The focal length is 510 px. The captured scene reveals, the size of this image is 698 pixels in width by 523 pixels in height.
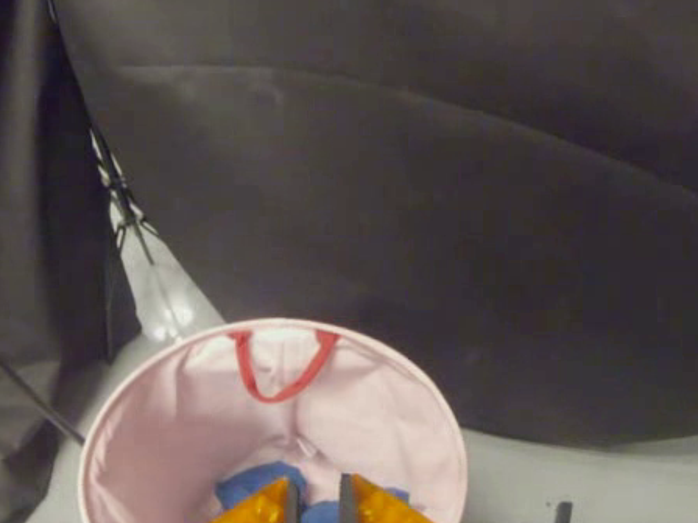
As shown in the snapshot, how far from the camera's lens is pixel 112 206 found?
0.65 meters

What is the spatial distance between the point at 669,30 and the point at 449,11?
0.622 feet

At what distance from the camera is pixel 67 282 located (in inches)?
24.40

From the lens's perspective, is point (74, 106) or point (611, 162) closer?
point (611, 162)

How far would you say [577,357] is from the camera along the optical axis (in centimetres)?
56.2

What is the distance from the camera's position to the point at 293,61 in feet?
1.47

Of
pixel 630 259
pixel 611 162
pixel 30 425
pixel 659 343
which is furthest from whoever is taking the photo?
pixel 30 425

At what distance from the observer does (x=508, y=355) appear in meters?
0.60

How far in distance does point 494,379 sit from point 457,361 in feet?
0.21

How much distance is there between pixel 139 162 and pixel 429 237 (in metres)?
0.38

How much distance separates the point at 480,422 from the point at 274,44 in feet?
2.28

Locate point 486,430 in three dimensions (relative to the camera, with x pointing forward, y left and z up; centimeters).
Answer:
(79.1, -24.3, -32.7)

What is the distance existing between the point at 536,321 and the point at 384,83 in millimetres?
341

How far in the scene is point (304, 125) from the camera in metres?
0.49

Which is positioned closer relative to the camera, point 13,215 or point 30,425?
point 13,215

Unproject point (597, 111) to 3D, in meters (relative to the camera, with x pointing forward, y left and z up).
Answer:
(0.371, -0.214, 0.147)

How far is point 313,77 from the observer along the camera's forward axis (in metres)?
0.45

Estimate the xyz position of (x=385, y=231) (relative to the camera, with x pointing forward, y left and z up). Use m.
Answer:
(0.538, -0.040, 0.037)

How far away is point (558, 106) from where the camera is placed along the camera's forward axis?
385 millimetres

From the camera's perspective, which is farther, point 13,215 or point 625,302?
point 13,215

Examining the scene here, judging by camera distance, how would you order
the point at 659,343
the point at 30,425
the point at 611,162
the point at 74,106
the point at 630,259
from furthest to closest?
the point at 30,425
the point at 74,106
the point at 659,343
the point at 630,259
the point at 611,162

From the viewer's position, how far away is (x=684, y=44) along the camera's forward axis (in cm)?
29.9

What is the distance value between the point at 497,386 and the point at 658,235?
0.35 m
